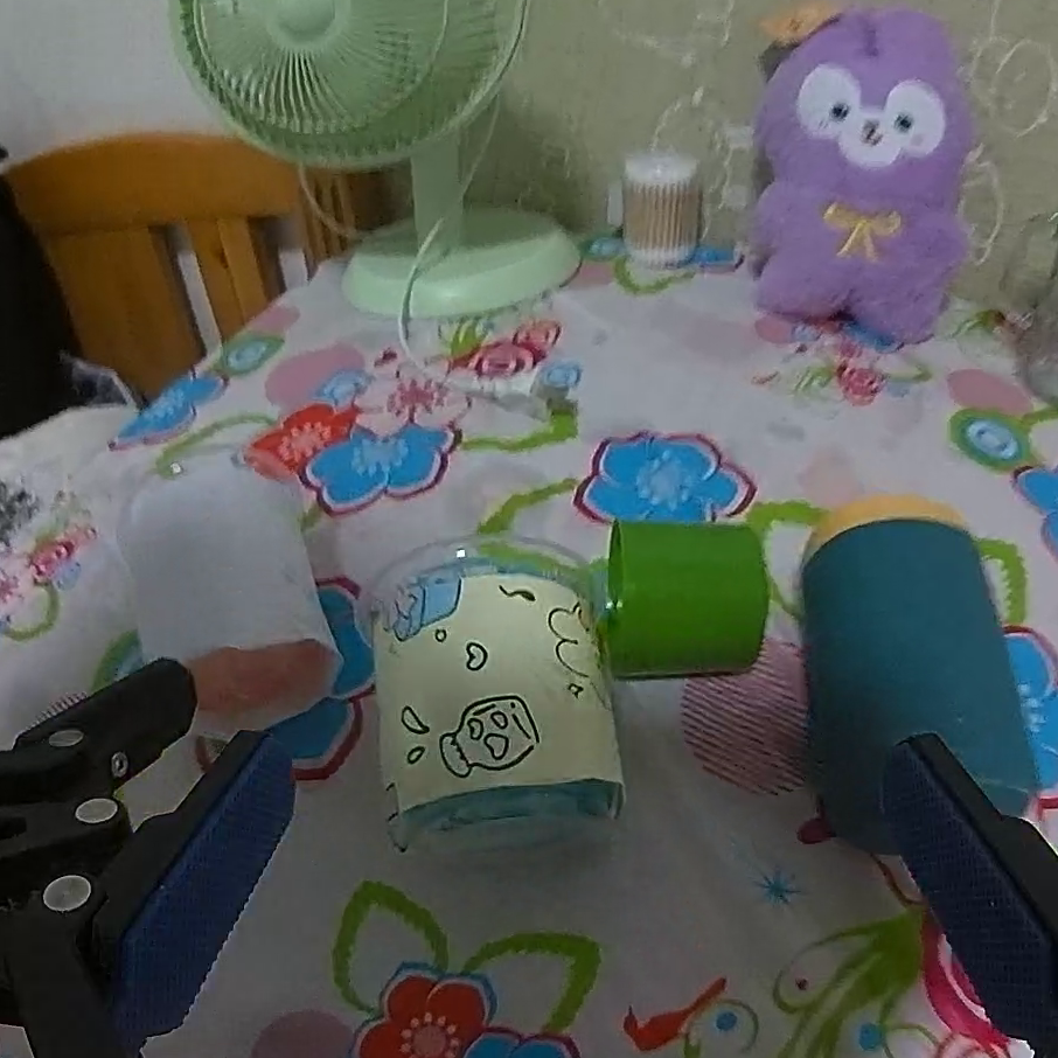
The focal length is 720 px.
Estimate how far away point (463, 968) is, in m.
0.174
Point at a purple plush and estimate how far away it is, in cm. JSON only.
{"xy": [867, 126], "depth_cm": 35.3}
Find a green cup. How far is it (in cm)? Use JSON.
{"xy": [684, 590], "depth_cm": 21.6}
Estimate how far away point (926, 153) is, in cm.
35.0
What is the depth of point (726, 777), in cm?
21.7
